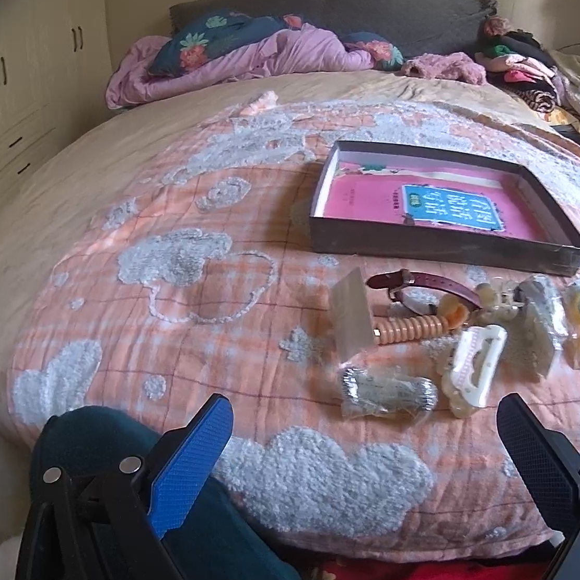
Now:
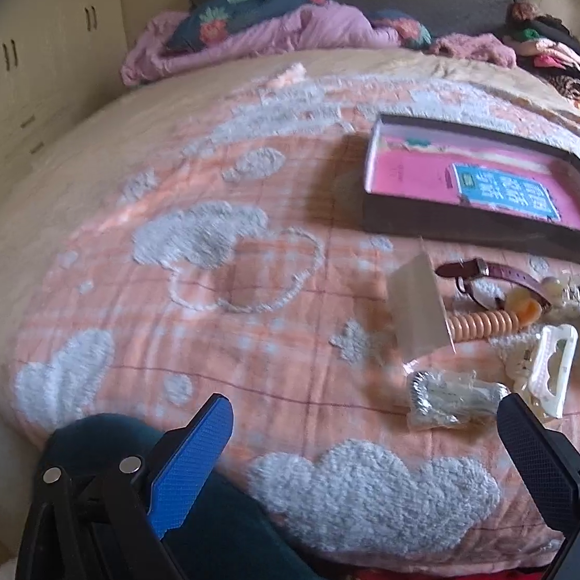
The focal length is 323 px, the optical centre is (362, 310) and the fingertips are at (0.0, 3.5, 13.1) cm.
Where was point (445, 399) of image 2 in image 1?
[373, 391]
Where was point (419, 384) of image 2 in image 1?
[349, 378]
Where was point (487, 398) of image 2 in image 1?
[411, 390]
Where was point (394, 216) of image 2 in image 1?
[338, 236]
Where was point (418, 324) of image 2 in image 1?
[351, 329]
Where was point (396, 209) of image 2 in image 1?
[341, 231]
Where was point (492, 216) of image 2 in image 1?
[431, 232]
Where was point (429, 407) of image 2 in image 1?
[359, 397]
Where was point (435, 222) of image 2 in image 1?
[375, 240]
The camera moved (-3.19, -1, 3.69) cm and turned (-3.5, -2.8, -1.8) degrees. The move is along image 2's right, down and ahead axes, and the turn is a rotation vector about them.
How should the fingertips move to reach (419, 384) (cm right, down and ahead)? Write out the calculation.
Same point in image 1: (349, 378)
Lens distortion: small
With the camera's turn undone = (349, 378) rotated by (3.5, 2.8, 1.8) degrees = (363, 357)
Disparity in x = 363 - 419 = -56 px
Pixels from centre = 363 - 362 = 1 px
Depth = (focal length · move right - pixels from centre · move ahead) / disparity = (323 · (-3.19) - 1 · 3.69) / (-56) = (-1030.37 - 3.69) / (-56) = -1034.06 / (-56) = 18.5 cm
Right of the camera ≈ 3.4 cm
Down from the camera ≈ 4.4 cm
From the fingertips = (right, down, depth) - fingertips = (3.4, 4.4, 18.5) - (0.0, 3.5, 13.1) = (3.4, 0.9, 5.4) cm
If I closed now, would that point be between the fingertips? no
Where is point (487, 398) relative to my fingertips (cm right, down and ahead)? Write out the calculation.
Same point in image 1: (411, 390)
Lens distortion: too large to triangulate
Estimated depth ≈ 17.3 cm
Right of the camera ≈ 7.3 cm
Down from the camera ≈ 5.1 cm
From the fingertips = (right, down, depth) - fingertips = (7.3, 5.1, 17.3) - (0.0, 3.5, 13.1) = (7.3, 1.6, 4.2) cm
If I closed now, would that point be between the fingertips? no
